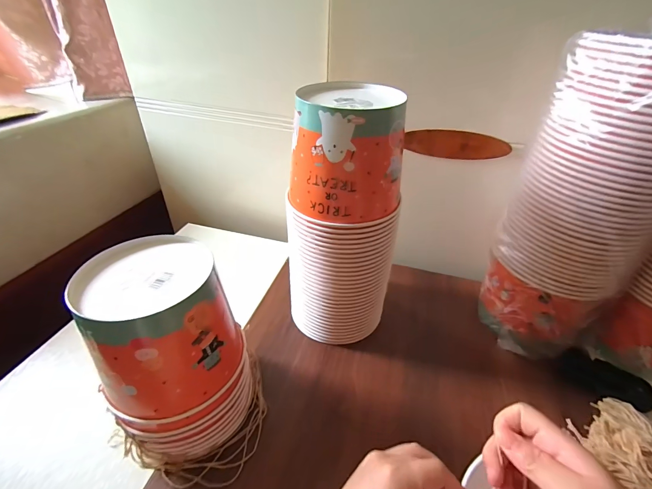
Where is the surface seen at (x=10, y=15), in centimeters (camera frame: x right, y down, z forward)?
(-80.5, -58.5, 82.9)

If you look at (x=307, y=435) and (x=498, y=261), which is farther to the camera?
(x=498, y=261)

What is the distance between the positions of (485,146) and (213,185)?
0.73 metres

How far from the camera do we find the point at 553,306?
1.554ft

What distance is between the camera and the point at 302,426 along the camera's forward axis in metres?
0.43

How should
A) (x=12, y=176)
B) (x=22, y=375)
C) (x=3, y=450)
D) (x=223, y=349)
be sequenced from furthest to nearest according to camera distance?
1. (x=12, y=176)
2. (x=22, y=375)
3. (x=3, y=450)
4. (x=223, y=349)

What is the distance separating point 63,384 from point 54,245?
0.64 m

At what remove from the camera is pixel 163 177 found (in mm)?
899

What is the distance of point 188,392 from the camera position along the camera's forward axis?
33.0 centimetres

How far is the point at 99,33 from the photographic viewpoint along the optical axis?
85.2cm

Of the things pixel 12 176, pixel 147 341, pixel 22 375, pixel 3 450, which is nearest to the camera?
pixel 147 341

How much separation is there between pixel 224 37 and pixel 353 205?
71.0 centimetres

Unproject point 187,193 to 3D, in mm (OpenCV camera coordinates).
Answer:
(-405, -149, 948)

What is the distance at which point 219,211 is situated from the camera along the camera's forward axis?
1.01 m

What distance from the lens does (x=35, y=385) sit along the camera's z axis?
0.46m

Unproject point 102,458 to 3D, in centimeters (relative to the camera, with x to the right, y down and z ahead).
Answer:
(-27.0, 25.9, 39.2)

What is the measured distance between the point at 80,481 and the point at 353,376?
353 millimetres

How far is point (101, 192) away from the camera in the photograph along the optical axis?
1.00m

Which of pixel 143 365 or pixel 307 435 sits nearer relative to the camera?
pixel 143 365

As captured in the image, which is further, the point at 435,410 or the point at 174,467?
the point at 435,410

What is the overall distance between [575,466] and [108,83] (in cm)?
119.3

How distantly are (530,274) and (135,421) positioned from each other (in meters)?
0.53

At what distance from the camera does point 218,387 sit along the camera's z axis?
35.4 centimetres
